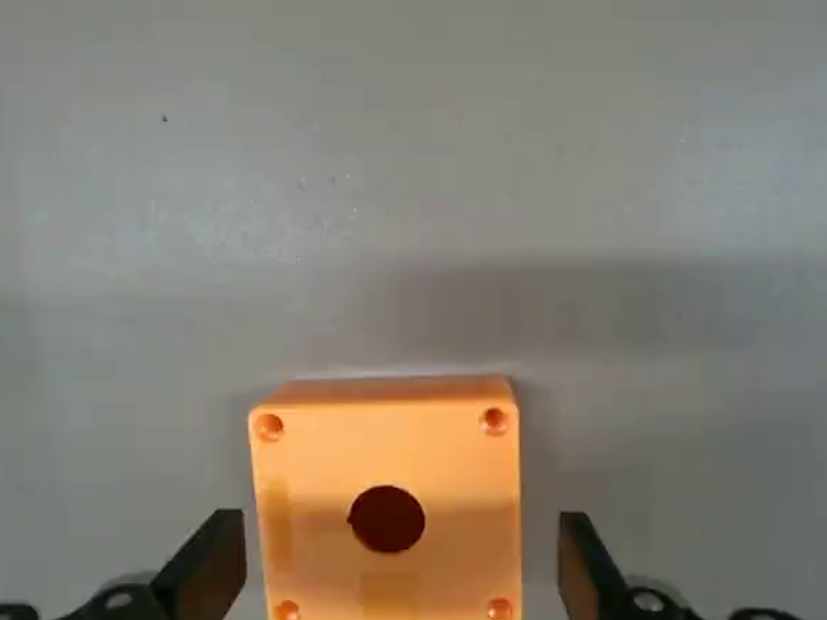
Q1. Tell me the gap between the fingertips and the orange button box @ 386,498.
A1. 0.9 cm.

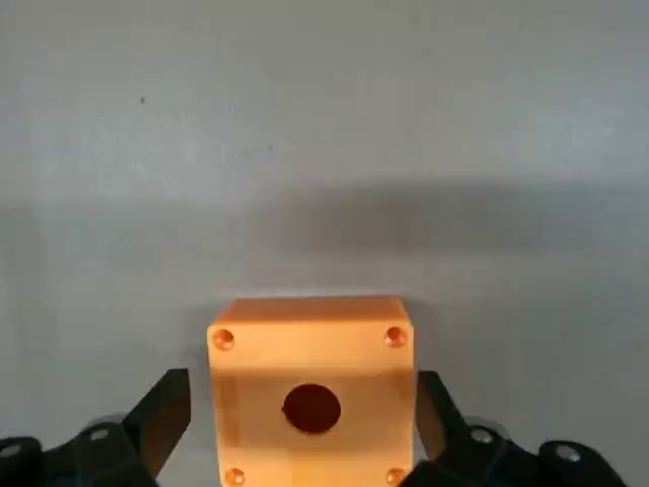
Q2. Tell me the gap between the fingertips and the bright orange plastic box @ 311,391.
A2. 0.6 cm.

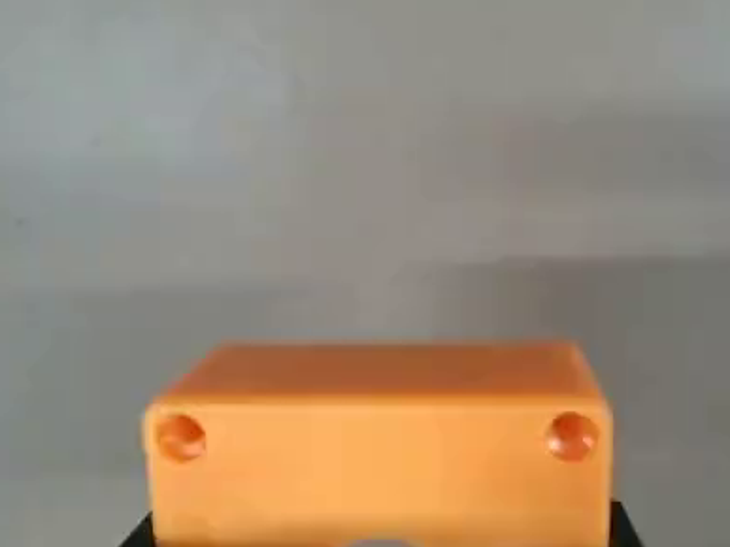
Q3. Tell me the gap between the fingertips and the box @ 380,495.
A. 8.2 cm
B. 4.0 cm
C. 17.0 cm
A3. B.

